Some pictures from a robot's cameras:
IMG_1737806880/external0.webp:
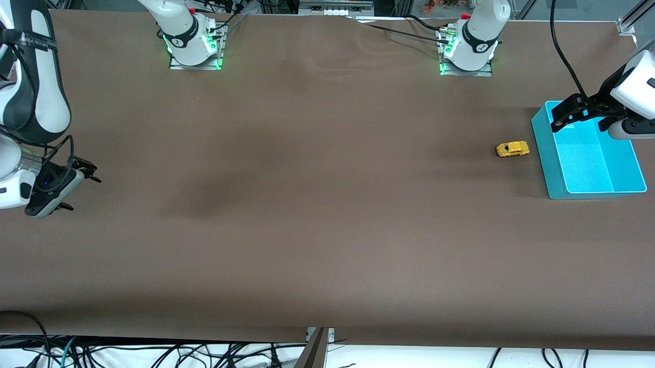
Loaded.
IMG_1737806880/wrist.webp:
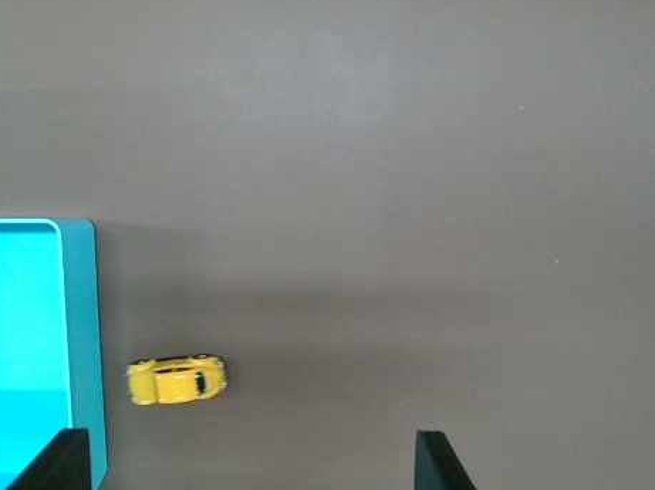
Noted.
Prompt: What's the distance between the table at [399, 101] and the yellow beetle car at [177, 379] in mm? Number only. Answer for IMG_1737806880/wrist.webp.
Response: 366

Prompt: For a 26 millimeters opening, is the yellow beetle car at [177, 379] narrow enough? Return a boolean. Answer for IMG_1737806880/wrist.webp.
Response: false

